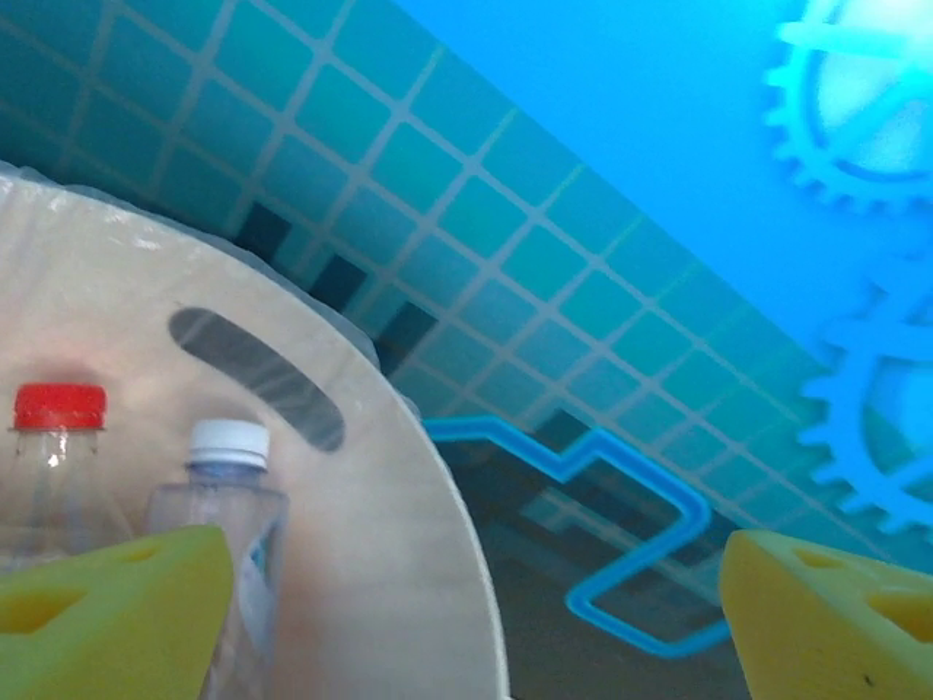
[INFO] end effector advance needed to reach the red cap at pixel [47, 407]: 10.9 centimeters
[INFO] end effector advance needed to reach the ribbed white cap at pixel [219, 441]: 12.7 centimeters
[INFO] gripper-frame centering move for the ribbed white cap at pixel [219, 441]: 10.9 centimeters left / 7.1 centimeters down
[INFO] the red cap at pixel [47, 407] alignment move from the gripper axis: 16.2 centimeters left / 4.4 centimeters down
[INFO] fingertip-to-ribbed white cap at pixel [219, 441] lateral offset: 10.9 centimeters left
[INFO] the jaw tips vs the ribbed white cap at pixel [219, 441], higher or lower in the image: lower
